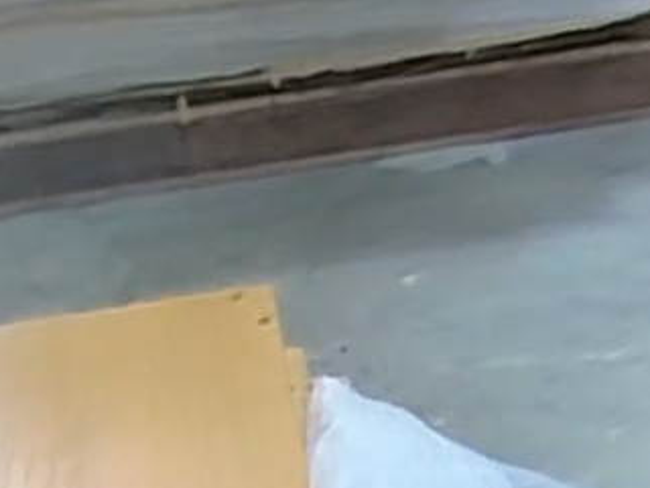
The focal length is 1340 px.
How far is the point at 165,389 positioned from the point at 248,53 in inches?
34.95

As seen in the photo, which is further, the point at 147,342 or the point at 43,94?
the point at 43,94

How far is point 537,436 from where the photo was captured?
1.09 meters

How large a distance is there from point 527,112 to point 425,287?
44.2 centimetres

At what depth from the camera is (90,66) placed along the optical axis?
1.63 metres

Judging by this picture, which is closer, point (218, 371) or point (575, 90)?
point (218, 371)

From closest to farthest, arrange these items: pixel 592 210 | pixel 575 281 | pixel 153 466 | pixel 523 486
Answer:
1. pixel 153 466
2. pixel 523 486
3. pixel 575 281
4. pixel 592 210

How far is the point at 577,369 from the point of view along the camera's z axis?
46.79 inches

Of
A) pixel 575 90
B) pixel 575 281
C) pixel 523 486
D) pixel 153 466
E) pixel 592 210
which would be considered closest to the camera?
pixel 153 466

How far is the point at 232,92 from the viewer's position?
162.8 cm

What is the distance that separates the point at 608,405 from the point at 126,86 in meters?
0.76

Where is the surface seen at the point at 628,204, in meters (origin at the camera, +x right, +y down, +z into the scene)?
(0.341, -0.044, 1.493)

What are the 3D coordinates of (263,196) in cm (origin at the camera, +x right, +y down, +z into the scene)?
(-7.4, -5.7, 162.7)

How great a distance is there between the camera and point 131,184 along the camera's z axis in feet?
5.33

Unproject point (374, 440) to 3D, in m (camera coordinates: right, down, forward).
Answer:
(0.031, 0.120, 0.816)

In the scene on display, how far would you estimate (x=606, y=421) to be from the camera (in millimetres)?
1103

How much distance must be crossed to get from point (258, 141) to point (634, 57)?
49.0 centimetres

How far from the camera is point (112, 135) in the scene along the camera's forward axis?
5.250 feet

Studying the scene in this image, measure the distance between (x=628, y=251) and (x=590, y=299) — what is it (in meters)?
0.10

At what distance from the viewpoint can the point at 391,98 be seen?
1.66 meters

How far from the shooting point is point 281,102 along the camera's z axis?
1639mm

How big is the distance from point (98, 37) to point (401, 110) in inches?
14.78

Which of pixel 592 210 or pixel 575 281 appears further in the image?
pixel 592 210
